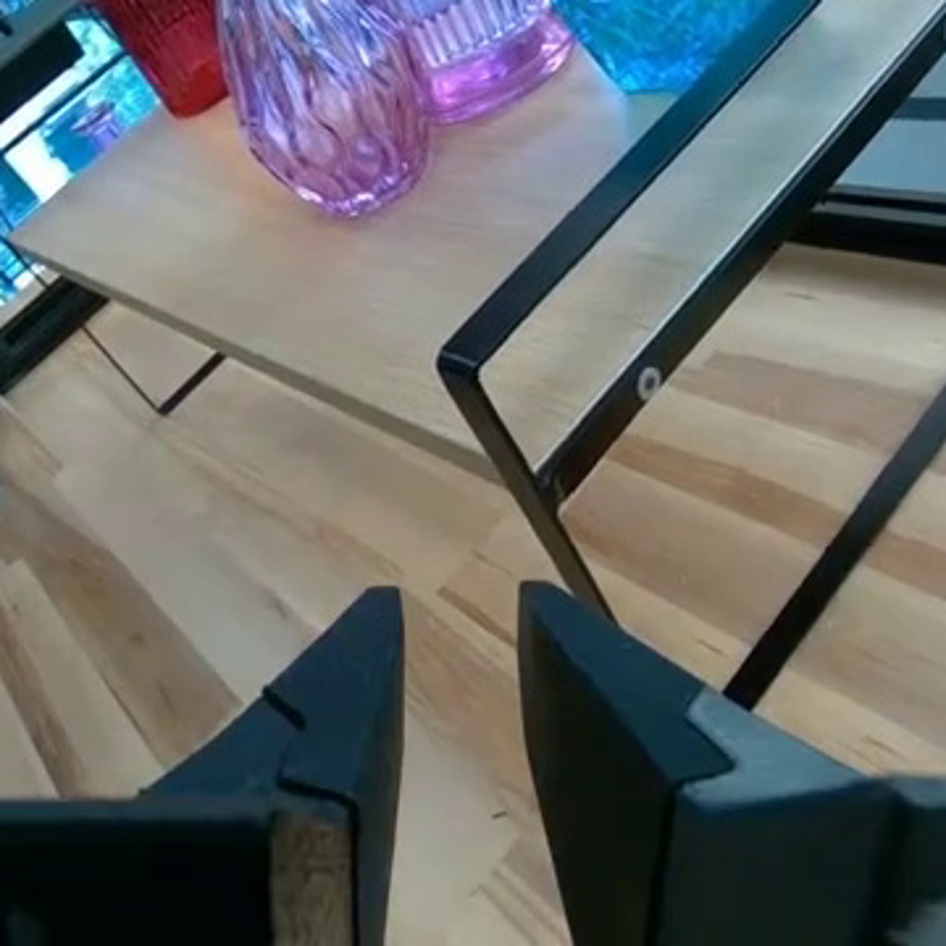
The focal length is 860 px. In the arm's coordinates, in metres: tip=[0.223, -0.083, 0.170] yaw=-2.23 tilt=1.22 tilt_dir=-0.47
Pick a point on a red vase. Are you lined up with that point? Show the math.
Red vase: pixel (180, 80)
Where the gripper would land if lowered vertically: below the picture
Error right in the picture ≈ -0.130 m
Error up in the picture ≈ 0.395 m
Picture right, in the arm's axes = (cos(yaw), sin(yaw)) = (cos(-2.23), sin(-2.23)) = (-0.612, -0.790)
Picture up, in the arm's axes = (-sin(yaw), cos(yaw)) = (0.790, -0.612)
Move = error right * picture right + error up * picture up = -0.130 * (-0.612, -0.790) + 0.395 * (0.790, -0.612) = (0.392, -0.139) m
New position = tip + move = (0.223, -0.083) + (0.392, -0.139) = (0.615, -0.222) m
Length of the move = sqrt(0.392^2 + (-0.139)^2) = 0.416 m
Lined up (within 0.02 m)? 0.416 >= 0.02, so no
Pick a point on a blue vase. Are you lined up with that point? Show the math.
Blue vase: pixel (658, 40)
Where the gripper would land if lowered vertically: below the picture
Error right in the picture ≈ 0.066 m
Error up in the picture ≈ 0.180 m
Picture right, in the arm's axes = (cos(yaw), sin(yaw)) = (cos(-2.23), sin(-2.23)) = (-0.612, -0.790)
Picture up, in the arm's axes = (-sin(yaw), cos(yaw)) = (0.790, -0.612)
Move = error right * picture right + error up * picture up = 0.066 * (-0.612, -0.790) + 0.180 * (0.790, -0.612) = (0.102, -0.162) m
New position = tip + move = (0.223, -0.083) + (0.102, -0.162) = (0.325, -0.245) m
Length of the move = sqrt(0.102^2 + (-0.162)^2) = 0.191 m
Lined up (within 0.02 m)? 0.191 >= 0.02, so no
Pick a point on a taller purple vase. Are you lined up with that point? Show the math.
Taller purple vase: pixel (319, 64)
Where the gripper would land if lowered vertically: below the picture
Error right in the picture ≈ -0.021 m
Error up in the picture ≈ 0.192 m
Picture right, in the arm's axes = (cos(yaw), sin(yaw)) = (cos(-2.23), sin(-2.23)) = (-0.612, -0.790)
Picture up, in the arm's axes = (-sin(yaw), cos(yaw)) = (0.790, -0.612)
Move = error right * picture right + error up * picture up = -0.021 * (-0.612, -0.790) + 0.192 * (0.790, -0.612) = (0.165, -0.101) m
New position = tip + move = (0.223, -0.083) + (0.165, -0.101) = (0.388, -0.184) m
Length of the move = sqrt(0.165^2 + (-0.101)^2) = 0.193 m
Lined up (within 0.02 m)? 0.193 >= 0.02, so no
